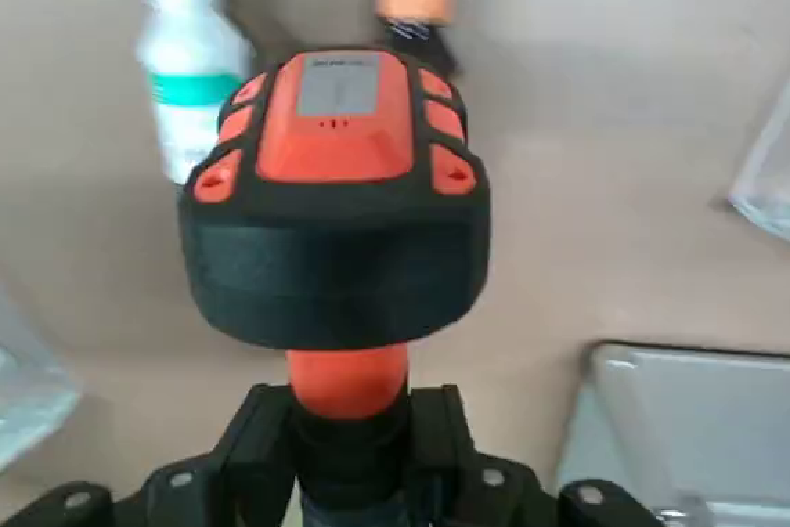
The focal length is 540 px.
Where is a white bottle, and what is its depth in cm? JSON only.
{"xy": [195, 57], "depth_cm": 22.9}
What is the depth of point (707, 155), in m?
0.265
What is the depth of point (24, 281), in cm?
34.4
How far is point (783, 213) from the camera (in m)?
0.273
